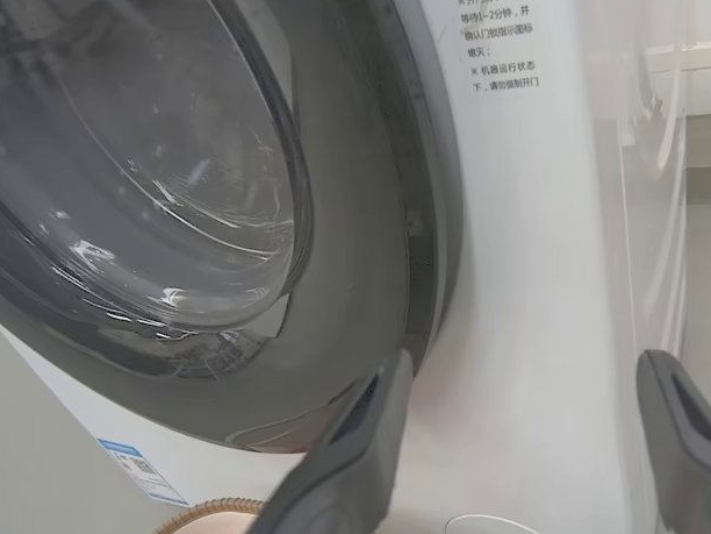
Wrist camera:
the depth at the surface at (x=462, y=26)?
The surface at (x=462, y=26) lies at roughly 246 mm from the camera.
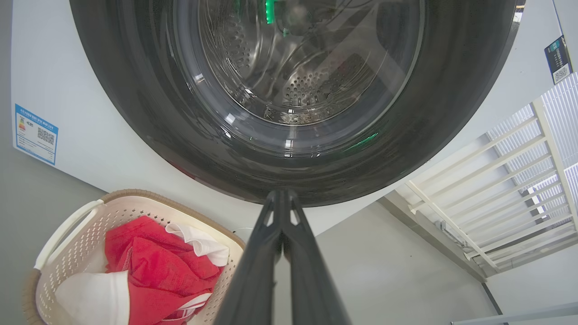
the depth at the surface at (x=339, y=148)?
The surface at (x=339, y=148) lies at roughly 387 mm from the camera.
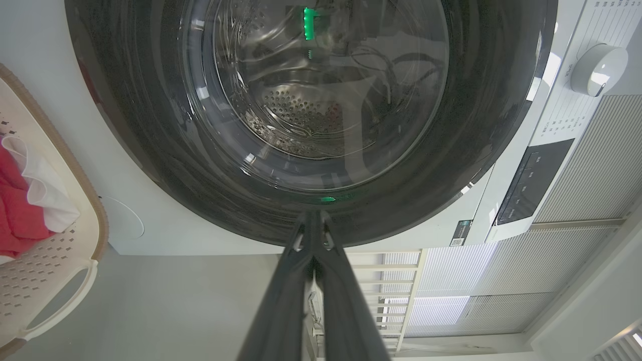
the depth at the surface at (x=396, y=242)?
The surface at (x=396, y=242) lies at roughly 419 mm from the camera.
